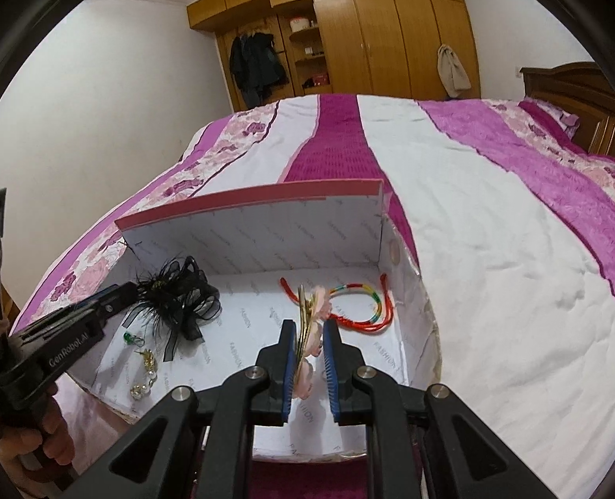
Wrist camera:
Query: When you look at this photo, can you tell me which of the two, point x=306, y=119 or point x=243, y=102, is positioned farther away from the camera that took it? Return JSON.
Result: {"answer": "point x=243, y=102"}
Query: Say the depth of point x=307, y=203. Answer in inches. Return JSON.
Result: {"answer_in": 7.0}
Query: What's the distance between point x=373, y=127 and point x=439, y=198 (inches)? Return JSON.
Result: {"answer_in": 23.4}
Query: I want to know how far point x=466, y=185 is from the camera. Answer in inches. Return JSON.
Result: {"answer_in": 12.0}
Query: Camera-to-point x=382, y=154 range (inches)? Return JSON.
Result: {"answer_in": 18.5}
Query: Need to know the nearer one: point x=373, y=127 or point x=439, y=198. Return JSON.
Result: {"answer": "point x=439, y=198"}
Query: Tell me the distance between point x=243, y=102 and point x=306, y=119. Answer in inches. Return JSON.
Result: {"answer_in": 95.8}
